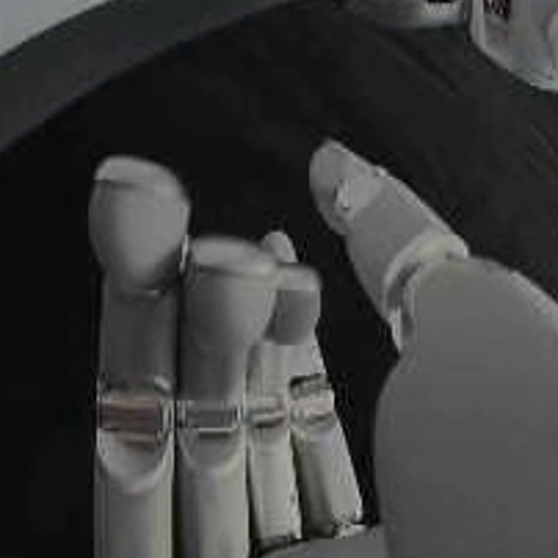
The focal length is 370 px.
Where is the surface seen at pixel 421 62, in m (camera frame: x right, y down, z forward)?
(0.498, -0.659, 1.238)

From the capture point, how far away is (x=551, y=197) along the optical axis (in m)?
1.34

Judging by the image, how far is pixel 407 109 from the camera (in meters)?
1.10

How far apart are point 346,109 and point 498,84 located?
101.9cm

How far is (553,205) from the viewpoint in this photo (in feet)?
4.36

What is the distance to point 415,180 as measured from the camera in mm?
1009

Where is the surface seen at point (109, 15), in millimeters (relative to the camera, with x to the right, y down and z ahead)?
(-121, -143, 226)

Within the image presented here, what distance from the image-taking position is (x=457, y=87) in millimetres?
1286

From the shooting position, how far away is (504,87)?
1.49 m

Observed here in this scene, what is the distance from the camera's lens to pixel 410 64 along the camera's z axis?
3.937ft

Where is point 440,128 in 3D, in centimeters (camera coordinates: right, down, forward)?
(52.8, -41.9, 114.4)

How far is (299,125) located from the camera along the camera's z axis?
91.7cm

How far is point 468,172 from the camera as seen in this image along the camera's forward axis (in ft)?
3.70
